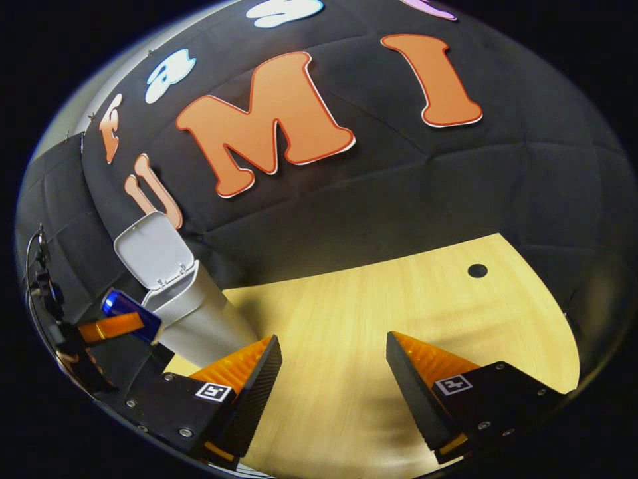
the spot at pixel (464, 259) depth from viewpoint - 53 cm
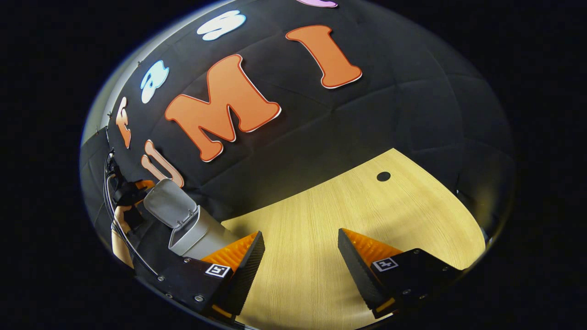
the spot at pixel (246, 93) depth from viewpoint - 44 cm
